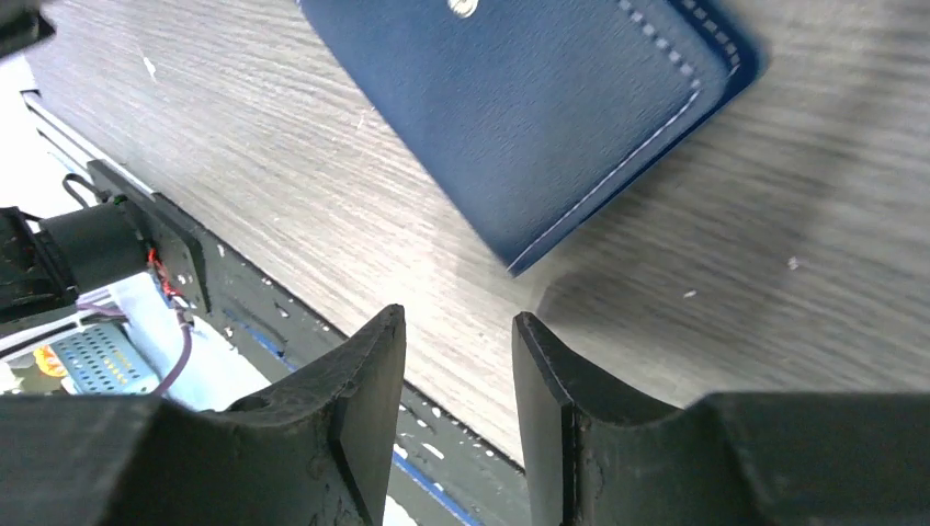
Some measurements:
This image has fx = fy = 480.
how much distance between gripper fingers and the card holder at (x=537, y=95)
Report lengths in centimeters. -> Estimated at 7.5 cm.
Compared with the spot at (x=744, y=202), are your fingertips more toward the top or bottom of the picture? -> The fingertips are closer to the bottom edge than the spot at (x=744, y=202).
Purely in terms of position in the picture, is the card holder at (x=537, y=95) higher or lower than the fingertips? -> In the picture, the card holder at (x=537, y=95) appears higher than the fingertips.
